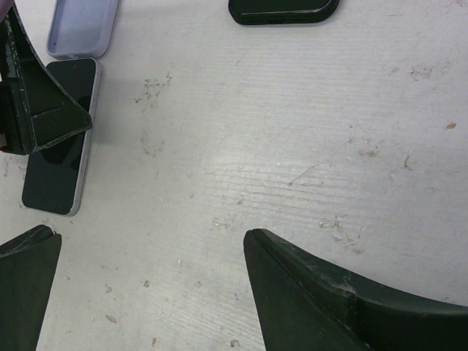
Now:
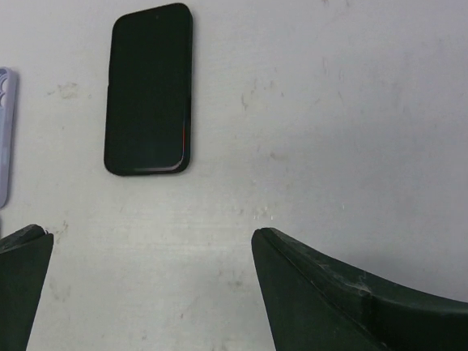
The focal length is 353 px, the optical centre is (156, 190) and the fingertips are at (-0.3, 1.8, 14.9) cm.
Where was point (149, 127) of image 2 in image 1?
out of view
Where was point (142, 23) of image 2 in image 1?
out of view
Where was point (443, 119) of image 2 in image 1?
out of view
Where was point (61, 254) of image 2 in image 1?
[160, 107]
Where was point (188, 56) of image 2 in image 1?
out of view
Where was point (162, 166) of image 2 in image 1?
[301, 9]
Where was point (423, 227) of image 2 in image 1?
out of view
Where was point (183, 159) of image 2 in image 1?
[328, 4]
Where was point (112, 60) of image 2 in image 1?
out of view
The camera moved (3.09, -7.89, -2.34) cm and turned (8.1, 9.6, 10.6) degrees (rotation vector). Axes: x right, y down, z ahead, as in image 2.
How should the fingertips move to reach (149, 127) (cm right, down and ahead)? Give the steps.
Same point in image 1: out of view, so can't triangulate
Depth by eye ≈ 29.5 cm
Right of the camera = (x - centre x) × depth / focal length = (149 - 156) × 29.5 / 353 = -0.6 cm
Down from the camera = (y - centre y) × depth / focal length = (127 - 190) × 29.5 / 353 = -5.3 cm
From the fingertips = (right, down, depth) - fingertips = (-0.6, -5.3, 29.5) - (-0.3, 1.8, 14.9) = (-0.3, -7.1, 14.6) cm
Between the fingers? no
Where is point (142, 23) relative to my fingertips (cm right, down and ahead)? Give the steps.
Same point in image 1: out of view, so can't triangulate
Depth by eye ≈ 31.5 cm
Right of the camera = (x - centre x) × depth / focal length = (142 - 156) × 31.5 / 353 = -1.2 cm
Down from the camera = (y - centre y) × depth / focal length = (23 - 190) × 31.5 / 353 = -14.9 cm
From the fingertips = (right, down, depth) - fingertips = (-1.2, -14.9, 31.5) - (-0.3, 1.8, 14.9) = (-0.9, -16.7, 16.6) cm
Between the fingers? no
